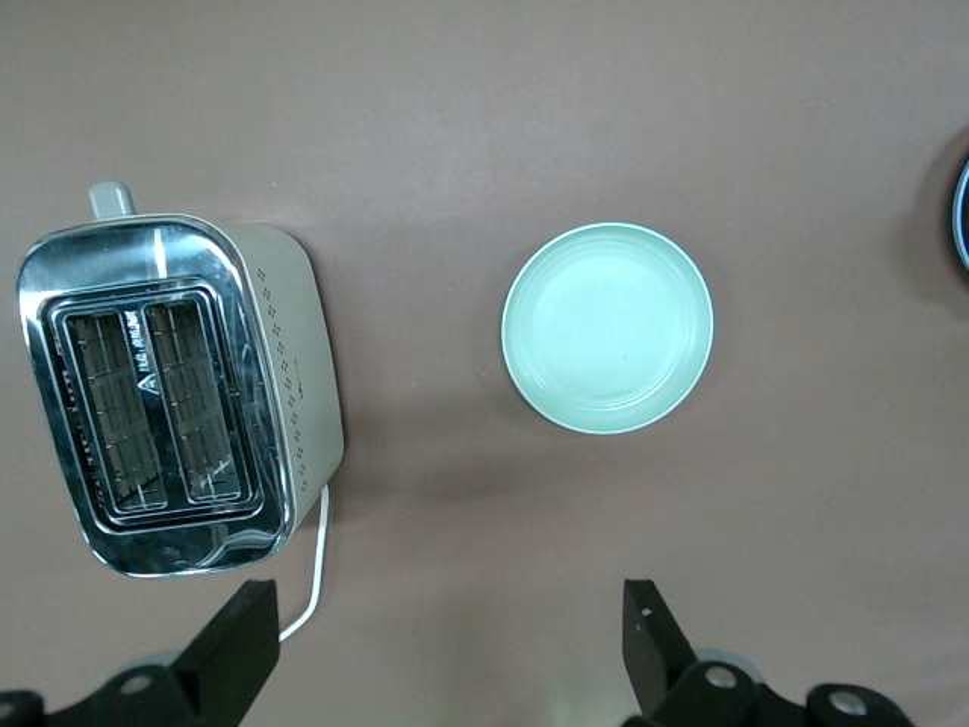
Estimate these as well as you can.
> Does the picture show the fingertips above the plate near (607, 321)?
No.
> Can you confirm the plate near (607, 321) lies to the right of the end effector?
Yes.
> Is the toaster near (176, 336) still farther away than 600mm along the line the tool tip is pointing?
No.
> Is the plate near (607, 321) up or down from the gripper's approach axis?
up
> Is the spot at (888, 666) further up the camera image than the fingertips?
No.
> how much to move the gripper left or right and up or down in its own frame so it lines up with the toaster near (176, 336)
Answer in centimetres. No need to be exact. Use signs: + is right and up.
-20, 6
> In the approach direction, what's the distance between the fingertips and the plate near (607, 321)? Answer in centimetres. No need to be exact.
41
